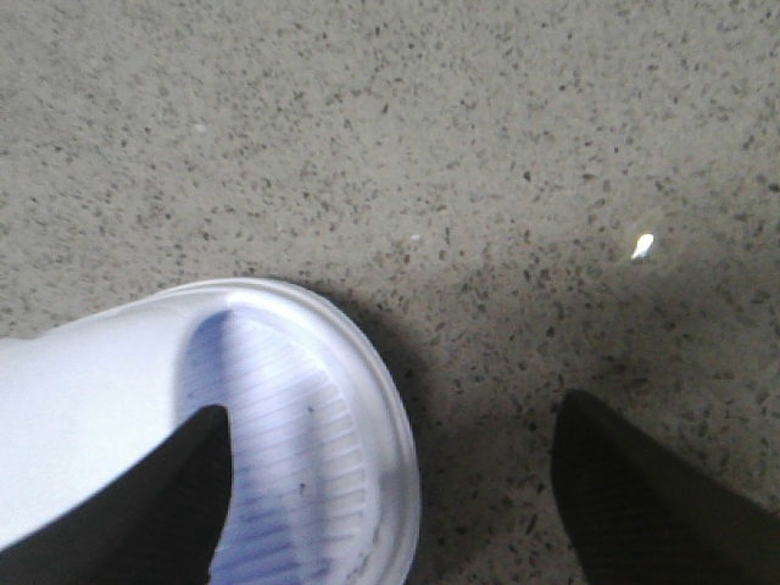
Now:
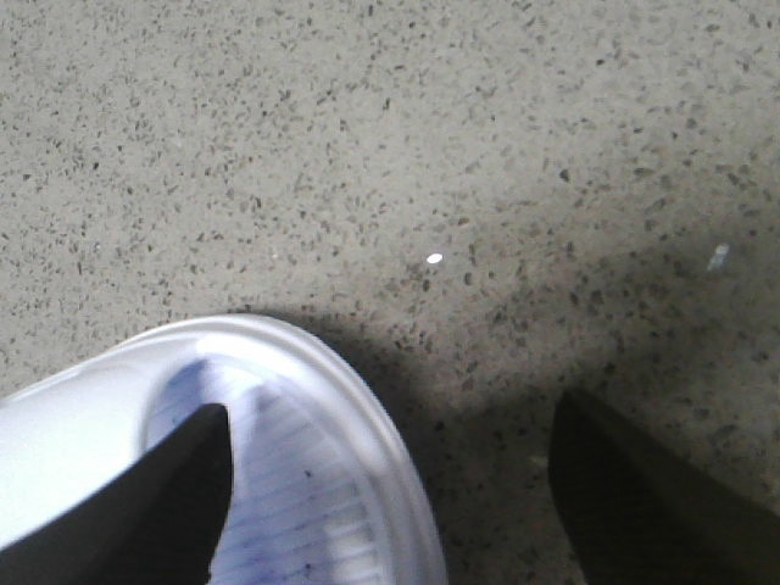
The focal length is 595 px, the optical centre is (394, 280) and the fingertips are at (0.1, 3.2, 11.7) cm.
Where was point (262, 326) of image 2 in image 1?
[275, 285]
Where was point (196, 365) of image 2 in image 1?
[221, 315]
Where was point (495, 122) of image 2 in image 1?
[474, 130]
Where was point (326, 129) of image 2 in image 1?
[331, 126]
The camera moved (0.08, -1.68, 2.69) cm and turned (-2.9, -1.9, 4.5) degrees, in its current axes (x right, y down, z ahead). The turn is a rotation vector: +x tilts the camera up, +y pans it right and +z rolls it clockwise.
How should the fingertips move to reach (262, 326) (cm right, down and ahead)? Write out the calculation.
In image 1: (275, 285)
Lens distortion: small
With the camera's turn undone = (275, 285) rotated by (2.9, 1.9, -4.5) degrees = (295, 263)
Disparity in y = 263 - 326 = -63 px
Pixels from centre = 263 - 280 = -17 px
Depth = (focal length * move down - pixels from centre * move ahead) / disparity = (595 * (-1.68) - (-17) * 2.69) / (-63) = (-999.6 - (-45.73)) / (-63) = -953.87 / (-63) = 15.1 cm
Right of the camera = (x - centre x) * depth / focal length = (262 - 394) * 15.1 / 595 = -3.3 cm
Down from the camera = (y - centre y) * depth / focal length = (326 - 280) * 15.1 / 595 = 1.2 cm
Offset = (right, down, depth) - fingertips = (-3.3, 1.2, 15.1) - (0.1, 3.2, 11.7) = (-3.4, -2.0, 3.4) cm
Between the fingers? no
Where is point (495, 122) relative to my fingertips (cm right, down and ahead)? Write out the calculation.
In image 1: (474, 130)
Lens distortion: small
With the camera's turn undone = (474, 130) rotated by (2.9, 1.9, -4.5) degrees = (482, 90)
Disparity in y = 90 - 122 = -32 px
Pixels from centre = 90 - 280 = -190 px
Depth = (focal length * move down - pixels from centre * move ahead) / disparity = (595 * (-1.68) - (-190) * 2.69) / (-32) = (-999.6 - (-511.1)) / (-32) = -488.5 / (-32) = 15.3 cm
Right of the camera = (x - centre x) * depth / focal length = (495 - 394) * 15.3 / 595 = 2.6 cm
Down from the camera = (y - centre y) * depth / focal length = (122 - 280) * 15.3 / 595 = -4.1 cm
Offset = (right, down, depth) - fingertips = (2.6, -4.1, 15.3) - (0.1, 3.2, 11.7) = (2.5, -7.3, 3.6) cm
Between the fingers? no
